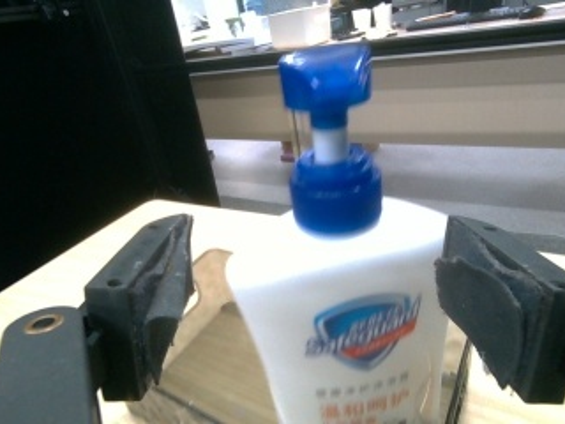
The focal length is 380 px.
**Question:** When a scanner sweeps this picture from top to bottom, does it reach the blue cap @ (x=325, y=73) earlier than the blue printed label @ (x=362, y=325)?
**Answer:** Yes.

**Question:** Measuring in pixels up from the bottom edge of the photo, is the blue printed label @ (x=362, y=325) at a greater height than the blue cap @ (x=325, y=73)?
**Answer:** No.

